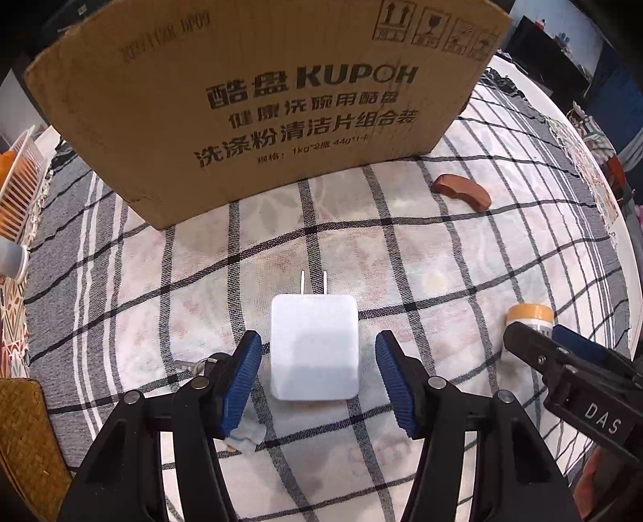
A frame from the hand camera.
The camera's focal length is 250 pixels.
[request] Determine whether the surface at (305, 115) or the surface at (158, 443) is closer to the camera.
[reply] surface at (158, 443)
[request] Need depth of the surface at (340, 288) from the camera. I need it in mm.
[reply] 148
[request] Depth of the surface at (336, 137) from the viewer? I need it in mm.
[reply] 130
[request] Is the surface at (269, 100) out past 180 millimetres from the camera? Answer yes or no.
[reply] No
